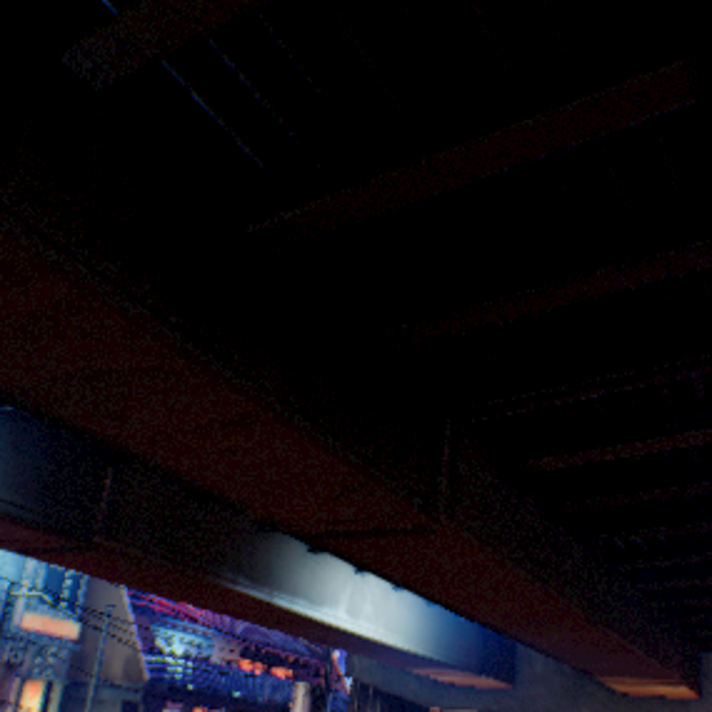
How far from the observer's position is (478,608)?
12.5 metres

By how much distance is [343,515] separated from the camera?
28.1ft

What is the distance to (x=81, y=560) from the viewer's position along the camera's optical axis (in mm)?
12388

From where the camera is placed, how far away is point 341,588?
16.2 m

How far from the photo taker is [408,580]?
1118cm

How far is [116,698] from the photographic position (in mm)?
32818

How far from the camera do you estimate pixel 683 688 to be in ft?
63.9

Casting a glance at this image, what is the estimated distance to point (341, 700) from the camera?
45.0 m

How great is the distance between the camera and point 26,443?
10.6 meters

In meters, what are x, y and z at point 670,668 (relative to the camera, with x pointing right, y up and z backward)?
(7.50, -7.50, -17.79)
